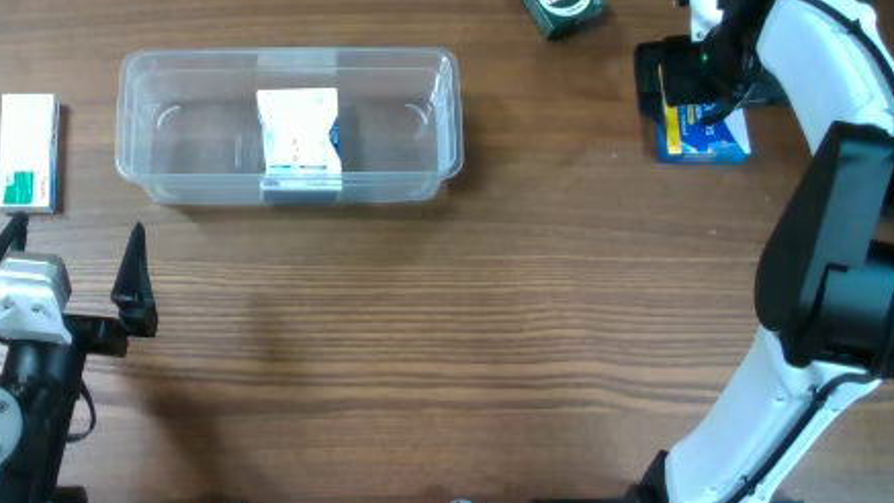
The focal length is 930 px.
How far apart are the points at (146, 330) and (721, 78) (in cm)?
52.6
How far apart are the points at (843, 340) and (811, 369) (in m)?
0.031
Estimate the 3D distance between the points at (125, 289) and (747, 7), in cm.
50.1
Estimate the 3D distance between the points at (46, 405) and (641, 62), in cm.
60.4
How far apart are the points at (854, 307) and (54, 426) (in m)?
0.520
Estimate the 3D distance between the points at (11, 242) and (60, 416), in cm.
14.9
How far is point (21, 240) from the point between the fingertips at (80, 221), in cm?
5.2
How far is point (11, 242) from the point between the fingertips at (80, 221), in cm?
5.6
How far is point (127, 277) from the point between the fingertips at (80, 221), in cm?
8.0
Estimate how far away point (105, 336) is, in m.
0.682
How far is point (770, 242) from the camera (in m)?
0.560
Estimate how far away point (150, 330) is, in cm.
72.6
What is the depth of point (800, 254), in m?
0.518
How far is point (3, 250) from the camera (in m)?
0.727
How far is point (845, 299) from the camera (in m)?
0.510
